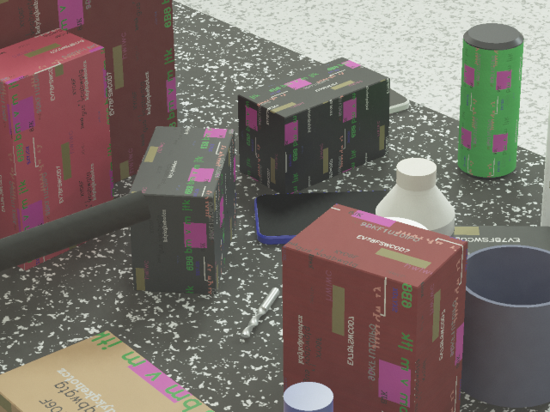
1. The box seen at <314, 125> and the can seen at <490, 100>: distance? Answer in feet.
About 0.5 feet.
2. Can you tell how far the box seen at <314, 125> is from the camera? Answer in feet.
About 4.9 feet.
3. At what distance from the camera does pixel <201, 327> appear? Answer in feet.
About 4.4 feet.
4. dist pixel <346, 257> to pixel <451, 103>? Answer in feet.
About 8.1 feet.
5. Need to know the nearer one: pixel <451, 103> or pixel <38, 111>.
Pixel <38, 111>.
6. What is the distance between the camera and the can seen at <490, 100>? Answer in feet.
About 4.9 feet.
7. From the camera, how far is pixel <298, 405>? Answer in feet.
About 3.3 feet.
